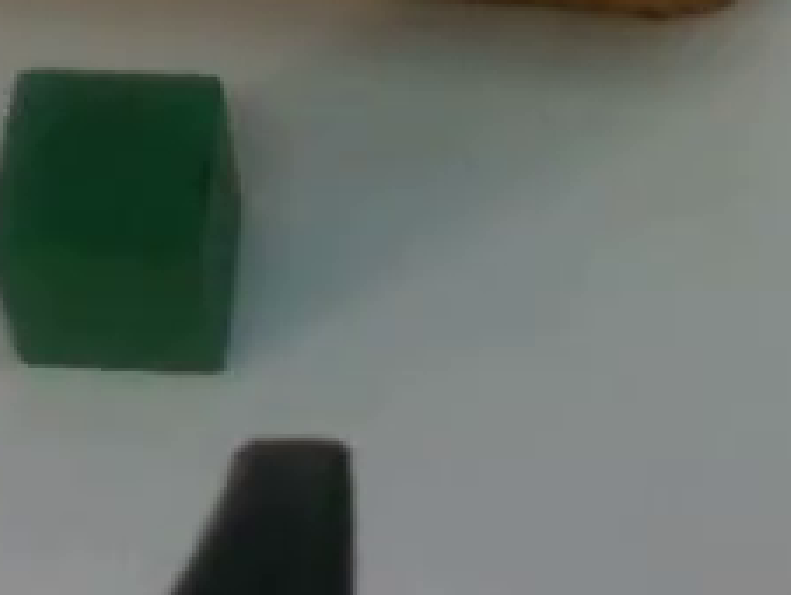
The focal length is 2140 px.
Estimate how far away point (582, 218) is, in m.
0.52
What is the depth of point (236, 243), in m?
0.51
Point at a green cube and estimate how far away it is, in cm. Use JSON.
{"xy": [113, 222], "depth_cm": 46.2}
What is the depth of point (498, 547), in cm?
46.0
